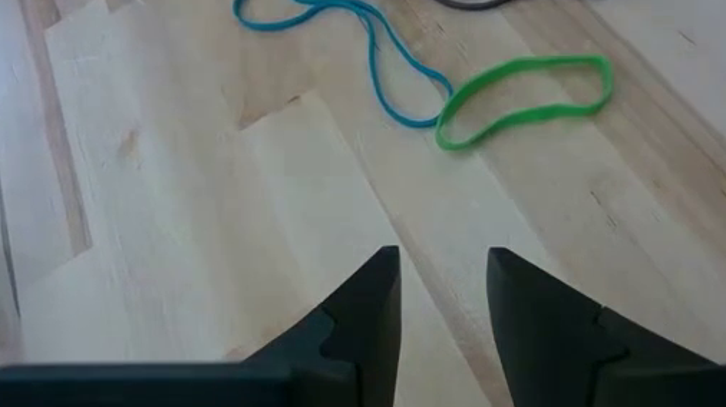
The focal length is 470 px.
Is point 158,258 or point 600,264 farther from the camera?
point 158,258

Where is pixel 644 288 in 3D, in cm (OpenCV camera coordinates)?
(9.8, 3.0, 15.4)

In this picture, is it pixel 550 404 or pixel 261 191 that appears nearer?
pixel 550 404

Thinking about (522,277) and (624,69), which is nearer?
(522,277)

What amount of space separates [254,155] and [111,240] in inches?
3.16

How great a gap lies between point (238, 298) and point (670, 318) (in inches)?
6.46

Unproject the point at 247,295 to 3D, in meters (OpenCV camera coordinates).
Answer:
(-0.048, 0.038, 0.200)

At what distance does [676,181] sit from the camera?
0.527ft

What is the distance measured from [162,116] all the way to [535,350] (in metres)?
0.225

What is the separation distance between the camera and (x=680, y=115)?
16.6 centimetres

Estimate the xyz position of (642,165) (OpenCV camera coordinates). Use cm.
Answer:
(10.5, -1.4, 16.6)

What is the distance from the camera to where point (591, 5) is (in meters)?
0.191

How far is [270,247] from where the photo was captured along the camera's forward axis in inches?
8.03

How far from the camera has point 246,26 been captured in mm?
246

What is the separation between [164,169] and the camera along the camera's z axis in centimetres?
23.4

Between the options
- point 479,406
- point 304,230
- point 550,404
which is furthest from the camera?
point 304,230

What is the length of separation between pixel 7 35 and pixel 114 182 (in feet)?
0.492

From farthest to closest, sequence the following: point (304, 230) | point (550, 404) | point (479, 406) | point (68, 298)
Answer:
point (68, 298) → point (304, 230) → point (479, 406) → point (550, 404)

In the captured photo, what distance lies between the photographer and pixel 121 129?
0.824 ft

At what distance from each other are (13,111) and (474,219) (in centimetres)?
27.0

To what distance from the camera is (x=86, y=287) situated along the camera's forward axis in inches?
8.93

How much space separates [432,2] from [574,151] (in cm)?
10.0

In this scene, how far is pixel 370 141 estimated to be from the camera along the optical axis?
204 millimetres
